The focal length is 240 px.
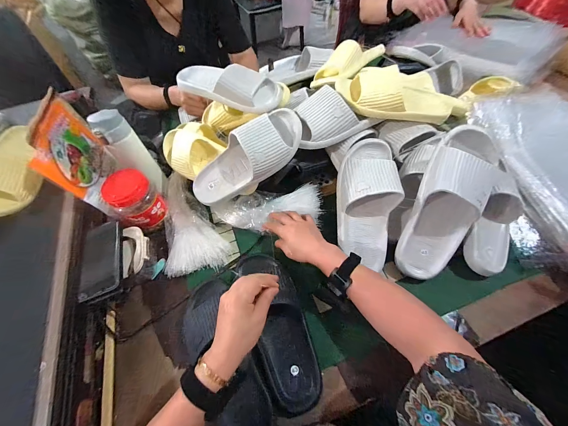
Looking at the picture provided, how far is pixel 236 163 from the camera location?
506mm

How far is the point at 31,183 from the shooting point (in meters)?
0.51

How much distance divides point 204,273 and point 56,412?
0.900 ft

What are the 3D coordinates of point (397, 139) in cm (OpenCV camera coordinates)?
(25.1, -16.3, 53.5)

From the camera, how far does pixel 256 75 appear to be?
519 millimetres

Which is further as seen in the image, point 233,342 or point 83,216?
point 83,216

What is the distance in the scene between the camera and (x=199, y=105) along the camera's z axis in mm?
652

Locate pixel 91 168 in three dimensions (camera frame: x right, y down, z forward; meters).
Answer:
(-0.414, -0.095, 0.520)

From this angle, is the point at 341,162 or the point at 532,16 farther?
the point at 532,16

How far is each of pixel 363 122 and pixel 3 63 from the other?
1368 mm

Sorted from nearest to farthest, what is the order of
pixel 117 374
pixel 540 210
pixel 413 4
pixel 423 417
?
1. pixel 423 417
2. pixel 117 374
3. pixel 540 210
4. pixel 413 4

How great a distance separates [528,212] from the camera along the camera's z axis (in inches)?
19.73

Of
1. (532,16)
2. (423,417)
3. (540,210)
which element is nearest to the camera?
(423,417)

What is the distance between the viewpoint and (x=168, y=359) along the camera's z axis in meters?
0.44

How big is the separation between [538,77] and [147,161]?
1.17 meters

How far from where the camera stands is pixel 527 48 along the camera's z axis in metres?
0.80

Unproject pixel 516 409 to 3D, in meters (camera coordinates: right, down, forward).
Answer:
(0.223, 0.189, 0.233)

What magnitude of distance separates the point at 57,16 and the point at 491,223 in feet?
8.58

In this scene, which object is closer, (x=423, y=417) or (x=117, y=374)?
(x=423, y=417)

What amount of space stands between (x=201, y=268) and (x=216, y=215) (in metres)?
0.13

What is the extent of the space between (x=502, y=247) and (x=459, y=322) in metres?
0.18

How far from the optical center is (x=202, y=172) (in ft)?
1.69

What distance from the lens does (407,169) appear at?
1.692 feet
